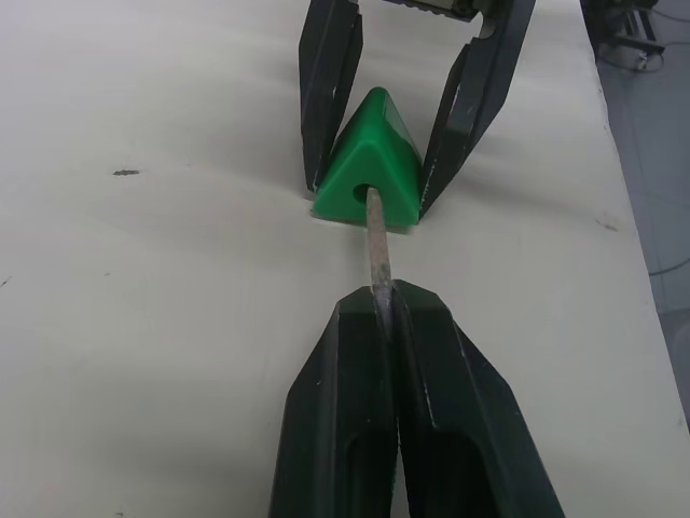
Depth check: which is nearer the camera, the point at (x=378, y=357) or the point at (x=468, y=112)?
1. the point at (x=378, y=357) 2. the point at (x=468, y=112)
1
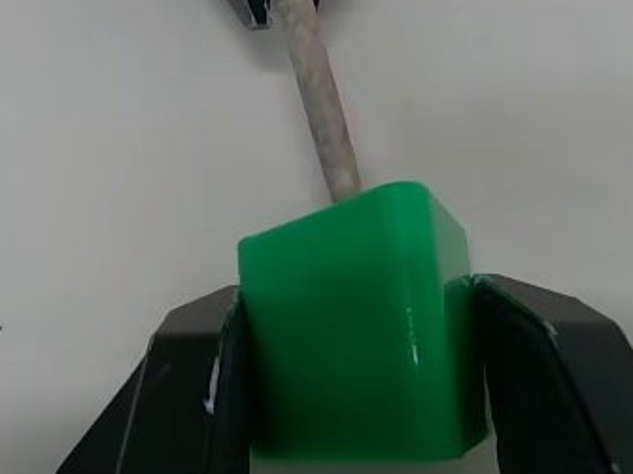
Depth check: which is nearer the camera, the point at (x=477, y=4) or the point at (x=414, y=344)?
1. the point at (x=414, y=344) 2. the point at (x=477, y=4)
1
